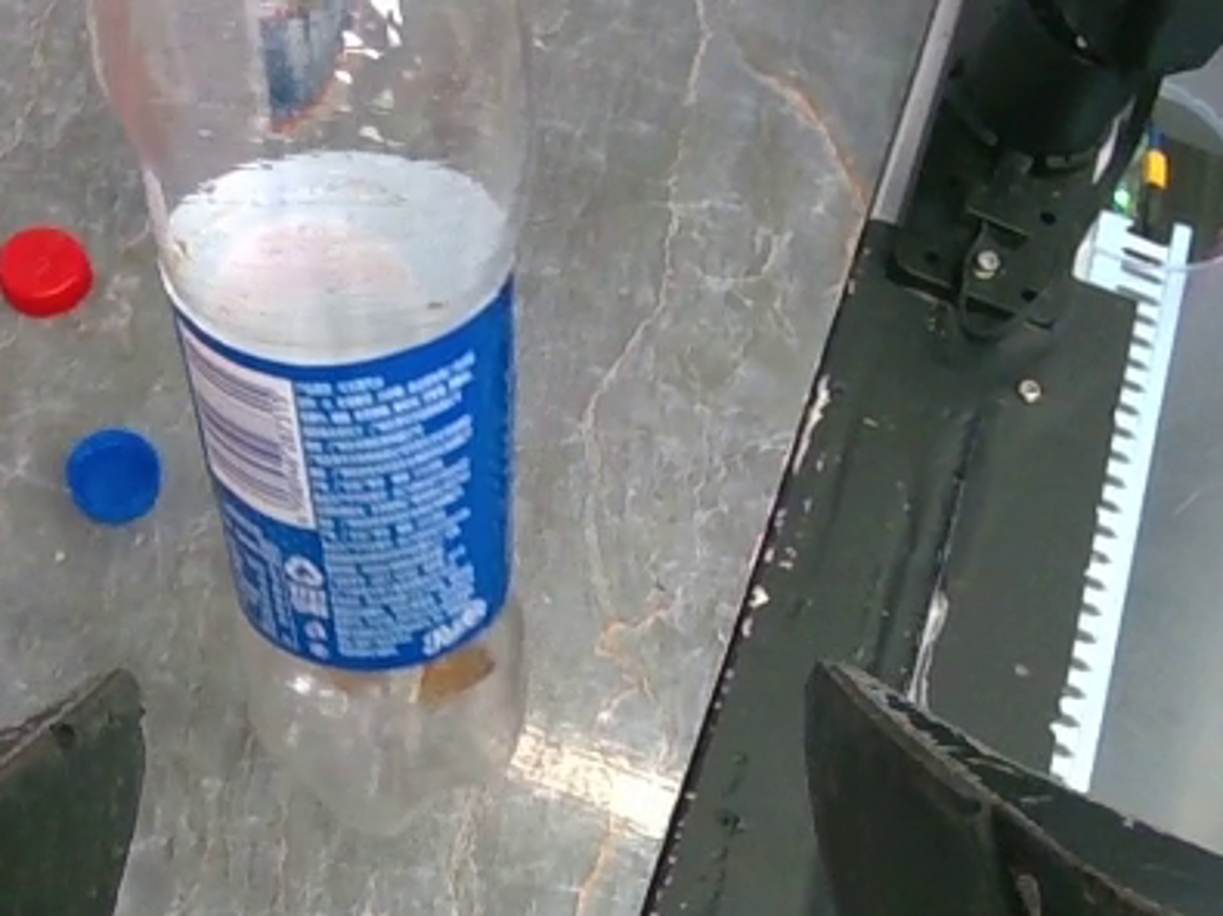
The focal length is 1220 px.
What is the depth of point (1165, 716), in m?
0.418
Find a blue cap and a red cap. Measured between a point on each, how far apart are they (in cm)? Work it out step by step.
Blue cap: pixel (116, 465), depth ≈ 40.7 cm
Red cap: pixel (41, 264), depth ≈ 42.5 cm
Offset in the image plane ≈ 7.9 cm
Depth offset = 42.5 − 40.7 = 1.8 cm
Straight-line distance = √(offset in the image plane² + depth offset²) = √(7.9² + 1.8²) = 8.1 cm
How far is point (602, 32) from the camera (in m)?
0.505
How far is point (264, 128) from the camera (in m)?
0.155
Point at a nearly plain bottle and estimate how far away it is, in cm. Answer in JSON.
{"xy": [308, 38], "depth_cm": 15.0}
